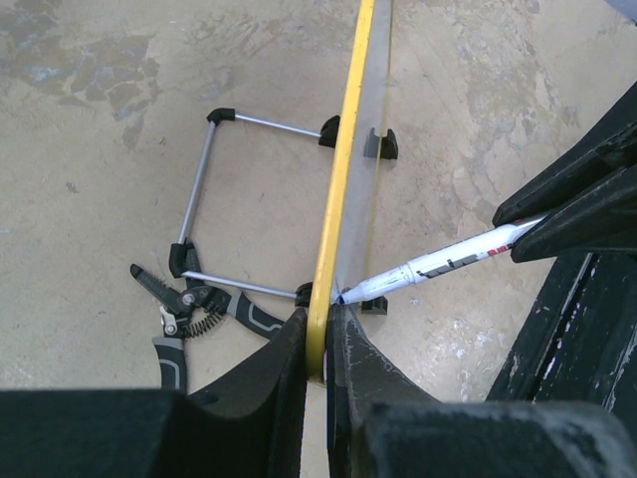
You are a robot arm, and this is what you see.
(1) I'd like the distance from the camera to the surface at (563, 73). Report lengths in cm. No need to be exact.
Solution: ~49 cm
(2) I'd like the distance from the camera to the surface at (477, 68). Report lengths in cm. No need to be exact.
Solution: ~47 cm
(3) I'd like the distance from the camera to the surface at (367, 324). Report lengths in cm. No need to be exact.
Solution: ~35 cm
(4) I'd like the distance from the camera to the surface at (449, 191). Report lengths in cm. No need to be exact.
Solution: ~41 cm
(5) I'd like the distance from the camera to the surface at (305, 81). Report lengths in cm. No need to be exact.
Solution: ~42 cm
